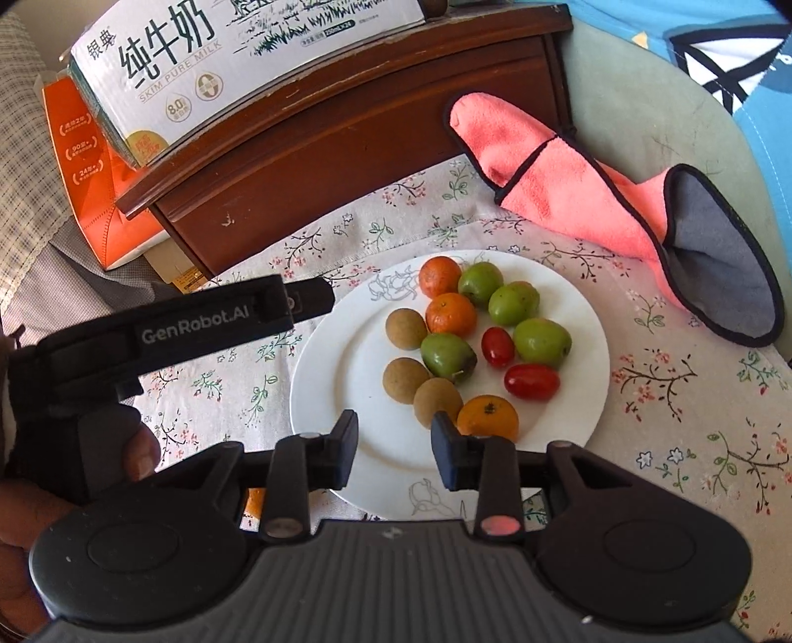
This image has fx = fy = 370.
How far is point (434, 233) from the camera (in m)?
0.342
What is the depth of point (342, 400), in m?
0.240
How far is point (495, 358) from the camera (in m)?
0.210
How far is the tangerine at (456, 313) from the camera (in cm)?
23.7
